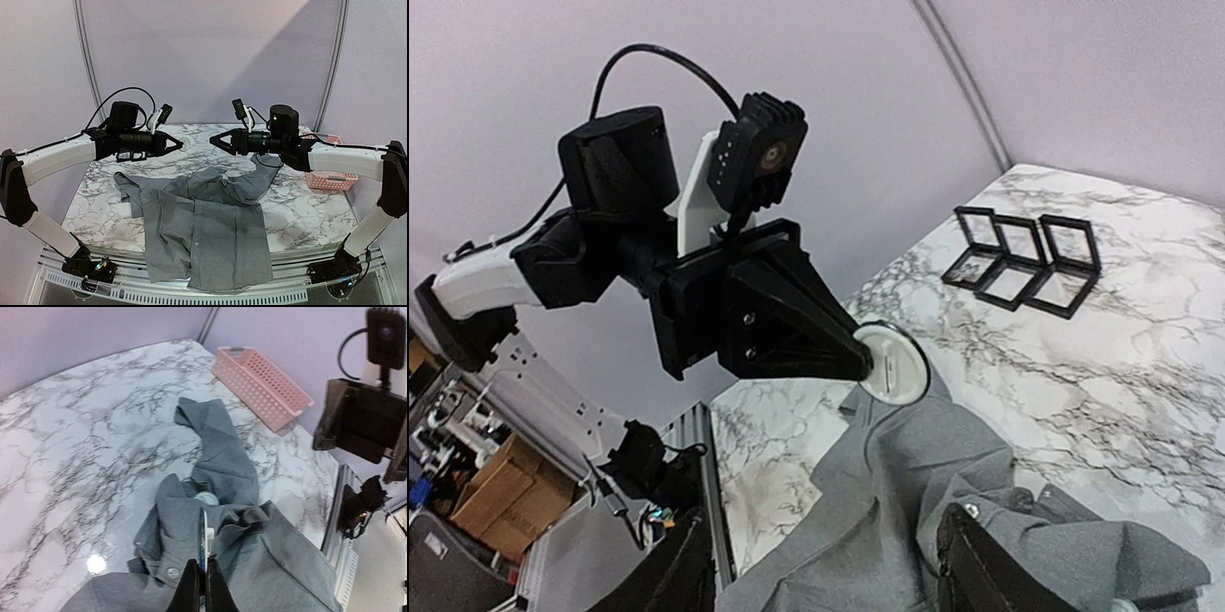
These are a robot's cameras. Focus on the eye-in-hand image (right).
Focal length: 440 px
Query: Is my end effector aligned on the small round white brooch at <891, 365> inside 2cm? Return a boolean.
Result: false
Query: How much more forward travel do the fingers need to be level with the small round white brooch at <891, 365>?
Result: 0.094m
